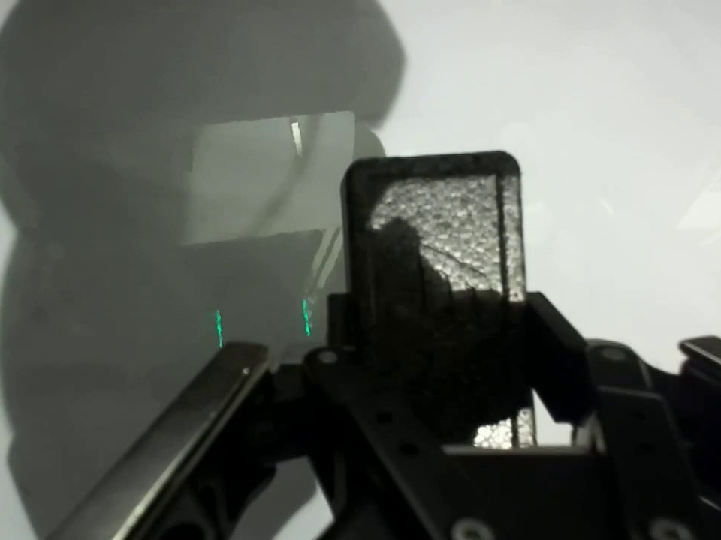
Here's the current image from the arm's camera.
Estimate how far from the lens the spot at <692, 369> is. Report lengths in inches. Round it. Spell it out. -> five inches
At what distance from the camera does the spot at <608, 437> appear in inches? Round it. Spell it out. -> four inches
What depth does the camera see the spot at <438, 223> at in inches? Round it. Spell it out. -> seven inches
